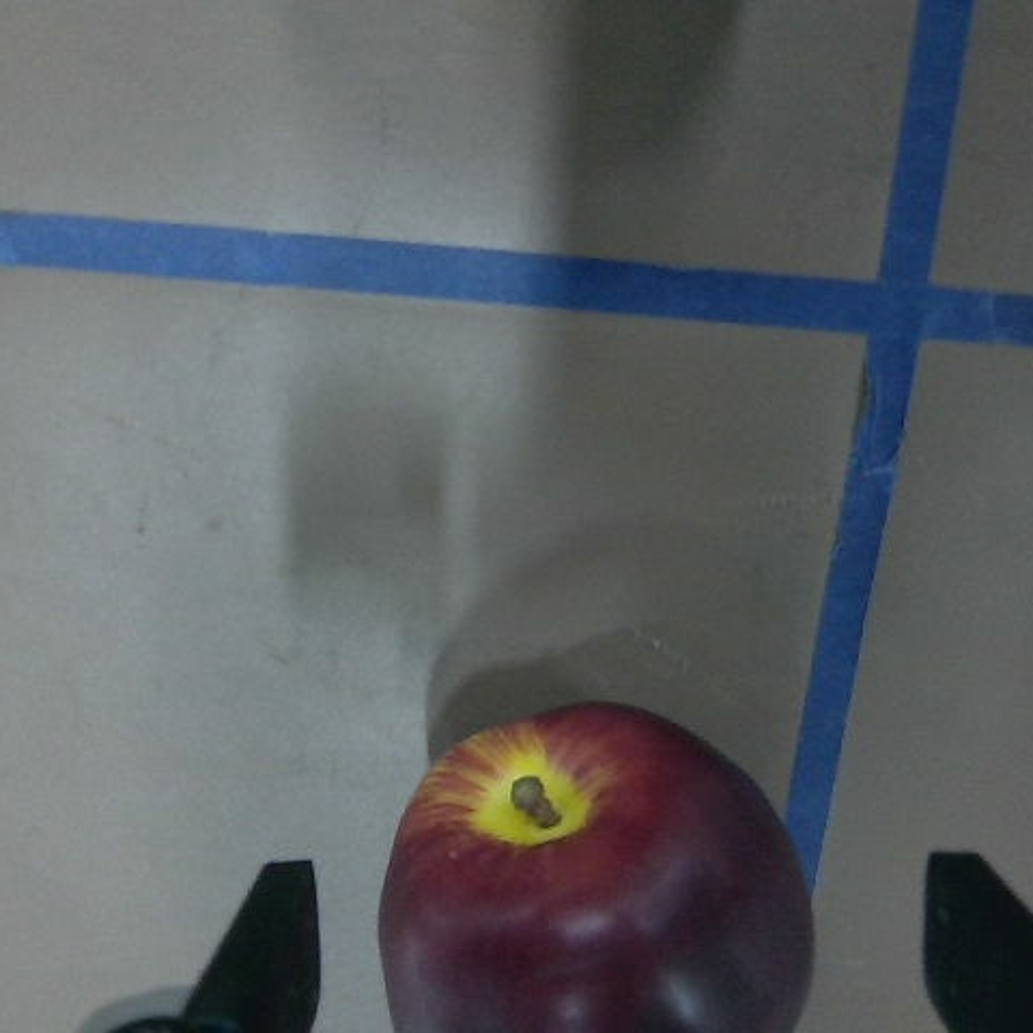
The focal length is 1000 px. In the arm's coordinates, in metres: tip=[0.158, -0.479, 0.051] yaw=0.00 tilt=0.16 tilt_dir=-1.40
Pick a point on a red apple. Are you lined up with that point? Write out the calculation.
Red apple: at (597, 876)
Where the gripper would land: (610, 852)
Gap right in the image ≈ -0.003 m
Gap up in the image ≈ -0.003 m
Image right, in the arm's axes = (cos(yaw), sin(yaw)) = (cos(0.00), sin(0.00)) = (1.000, 0.000)
Image up, in the arm's axes = (-sin(yaw), cos(yaw)) = (0.000, 1.000)
Move = gap right × image right + gap up × image up = -0.003 × (1.000, 0.000) + (-0.003) × (0.000, 1.000) = (-0.003, -0.003) m
Goal = tip + move = (0.158, -0.479) + (-0.003, -0.003) = (0.155, -0.482) m
Length of the move = √((-0.003)² + (-0.003)²) = 0.004 m
Lined up (within 0.02 m)? 0.004 < 0.02, so yes
